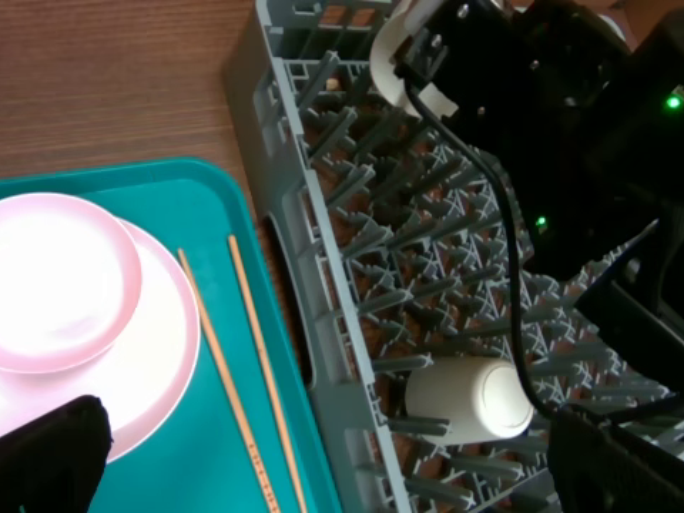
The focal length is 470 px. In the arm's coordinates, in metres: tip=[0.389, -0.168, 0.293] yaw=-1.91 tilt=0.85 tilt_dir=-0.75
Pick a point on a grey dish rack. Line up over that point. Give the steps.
Grey dish rack: at (375, 201)
Going straight down, the gripper lands at: (170, 407)
Gap right in the picture: about 0.178 m
Gap up in the picture: about 0.200 m
Picture right, in the arm's axes = (cos(yaw), sin(yaw)) = (cos(-1.91), sin(-1.91)) = (-0.333, -0.943)
Picture up, in the arm's axes = (-sin(yaw), cos(yaw)) = (0.943, -0.333)
Move = gap right * picture right + gap up * picture up = 0.178 * (-0.333, -0.943) + 0.200 * (0.943, -0.333) = (0.129, -0.234) m
Target = tip + move = (0.389, -0.168) + (0.129, -0.234) = (0.518, -0.402) m
Distance to move = sqrt(0.129^2 + (-0.234)^2) = 0.267 m
Lined up already (within 0.02 m)? 0.267 >= 0.02, so no
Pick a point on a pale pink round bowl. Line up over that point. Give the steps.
Pale pink round bowl: at (36, 280)
Going straight down, the gripper lands at: (170, 407)
Gap right in the picture: about -0.102 m
Gap up in the picture: about 0.088 m
Picture right, in the arm's axes = (cos(yaw), sin(yaw)) = (cos(-1.91), sin(-1.91)) = (-0.333, -0.943)
Picture up, in the arm's axes = (-sin(yaw), cos(yaw)) = (0.943, -0.333)
Move = gap right * picture right + gap up * picture up = -0.102 * (-0.333, -0.943) + 0.088 * (0.943, -0.333) = (0.117, 0.067) m
Target = tip + move = (0.389, -0.168) + (0.117, 0.067) = (0.506, -0.101) m
Distance to move = sqrt(0.117^2 + 0.067^2) = 0.135 m
Lined up already (within 0.02 m)? 0.135 >= 0.02, so no
